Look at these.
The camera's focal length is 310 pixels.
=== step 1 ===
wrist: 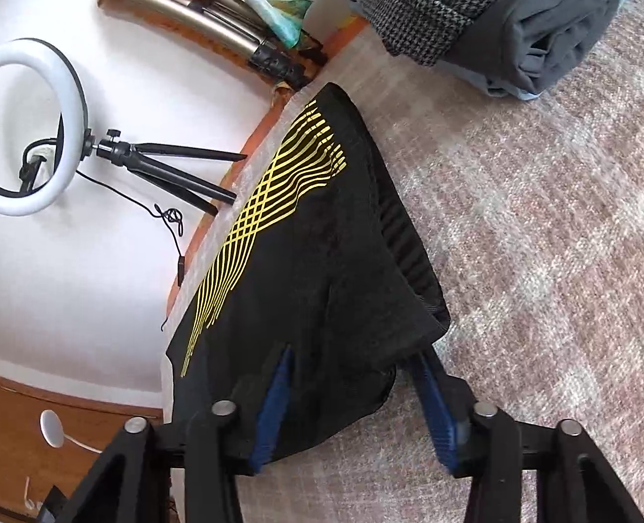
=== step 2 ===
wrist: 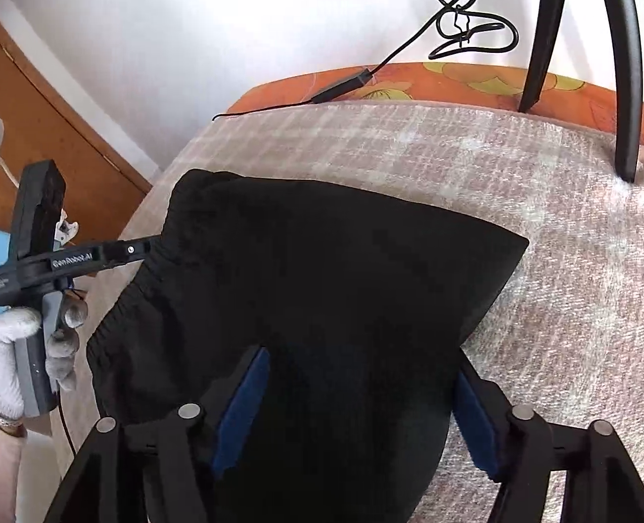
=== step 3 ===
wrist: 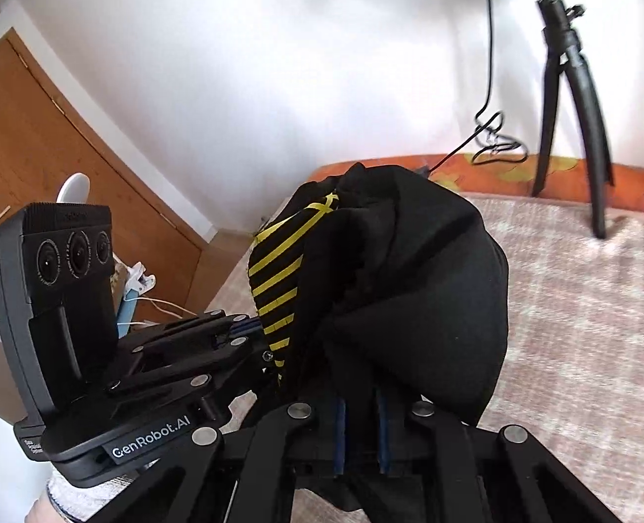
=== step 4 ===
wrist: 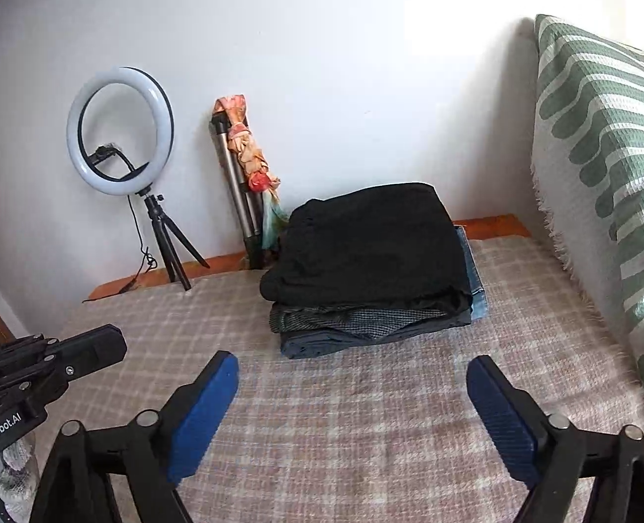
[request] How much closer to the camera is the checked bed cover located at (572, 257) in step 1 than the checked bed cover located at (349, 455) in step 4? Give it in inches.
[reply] 6.9 in
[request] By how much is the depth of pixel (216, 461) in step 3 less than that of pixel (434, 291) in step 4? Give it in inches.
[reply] 9.6 in
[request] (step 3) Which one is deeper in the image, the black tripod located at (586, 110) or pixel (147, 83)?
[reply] pixel (147, 83)
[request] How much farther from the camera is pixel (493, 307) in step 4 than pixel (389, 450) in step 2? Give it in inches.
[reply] 10.5 in
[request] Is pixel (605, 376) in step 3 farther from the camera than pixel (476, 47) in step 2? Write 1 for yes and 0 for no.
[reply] 0
